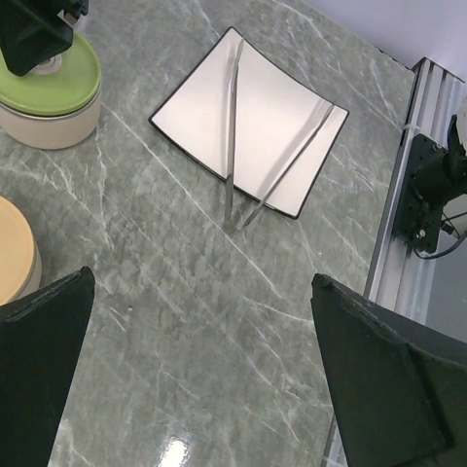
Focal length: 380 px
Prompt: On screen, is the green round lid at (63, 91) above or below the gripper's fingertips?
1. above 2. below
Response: 1. above

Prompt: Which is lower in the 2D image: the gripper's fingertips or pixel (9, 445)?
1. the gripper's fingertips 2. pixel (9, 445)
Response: 2. pixel (9, 445)

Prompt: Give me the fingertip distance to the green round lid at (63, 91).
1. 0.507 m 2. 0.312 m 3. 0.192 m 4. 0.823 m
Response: 2. 0.312 m

